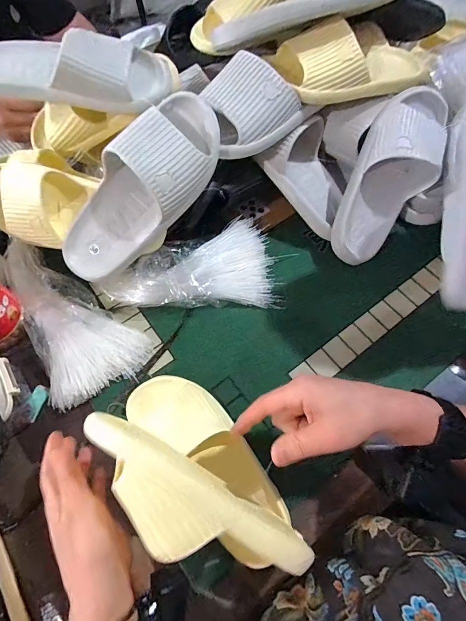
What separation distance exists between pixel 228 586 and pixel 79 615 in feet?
0.569

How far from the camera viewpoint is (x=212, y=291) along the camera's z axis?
0.485 metres

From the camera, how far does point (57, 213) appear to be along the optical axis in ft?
1.535

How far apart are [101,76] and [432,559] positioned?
1.863 ft

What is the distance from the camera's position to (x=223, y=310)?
49.8 centimetres

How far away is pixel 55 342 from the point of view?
0.461 m

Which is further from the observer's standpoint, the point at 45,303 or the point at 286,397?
the point at 45,303

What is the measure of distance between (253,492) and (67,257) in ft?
1.188

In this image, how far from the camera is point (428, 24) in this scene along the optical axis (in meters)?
0.598

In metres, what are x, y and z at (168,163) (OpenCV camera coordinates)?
(-0.075, -0.171, 0.399)

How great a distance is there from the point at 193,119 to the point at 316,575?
51.0 cm

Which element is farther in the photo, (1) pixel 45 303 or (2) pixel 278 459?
(1) pixel 45 303

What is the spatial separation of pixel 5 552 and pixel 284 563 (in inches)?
12.62

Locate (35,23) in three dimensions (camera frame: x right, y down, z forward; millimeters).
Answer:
(-406, -592, 709)

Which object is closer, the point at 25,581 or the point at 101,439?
the point at 101,439

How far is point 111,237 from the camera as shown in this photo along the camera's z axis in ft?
1.460

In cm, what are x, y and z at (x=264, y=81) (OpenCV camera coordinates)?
(4.0, -29.2, 43.8)

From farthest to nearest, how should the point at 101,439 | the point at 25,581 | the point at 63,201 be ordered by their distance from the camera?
the point at 63,201 > the point at 25,581 > the point at 101,439

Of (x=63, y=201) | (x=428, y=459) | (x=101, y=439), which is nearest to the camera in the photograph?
(x=101, y=439)

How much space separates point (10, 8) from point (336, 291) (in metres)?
0.837

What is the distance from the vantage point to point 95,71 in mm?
413

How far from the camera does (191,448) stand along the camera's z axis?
1.205 ft

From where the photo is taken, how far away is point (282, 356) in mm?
480
